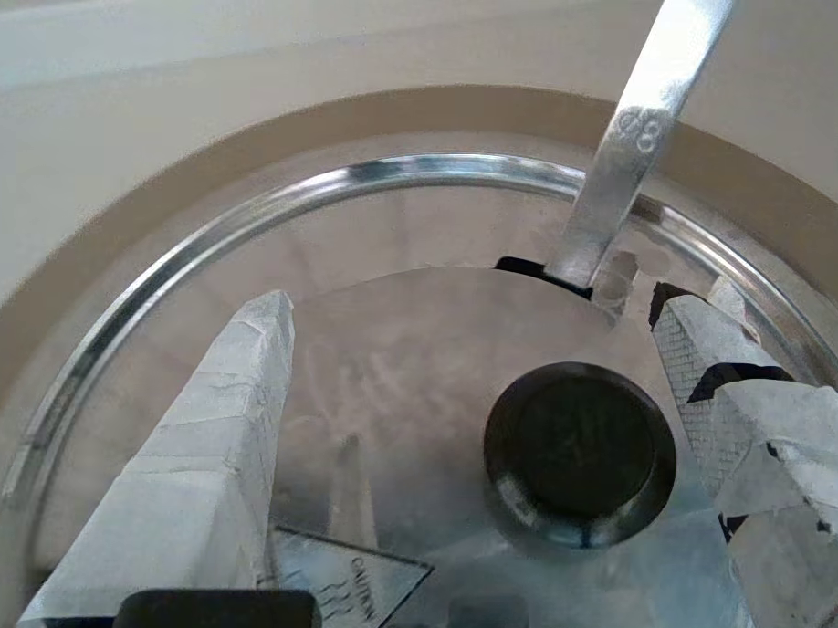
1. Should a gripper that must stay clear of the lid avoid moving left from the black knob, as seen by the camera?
yes
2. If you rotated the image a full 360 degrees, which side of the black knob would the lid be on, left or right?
left
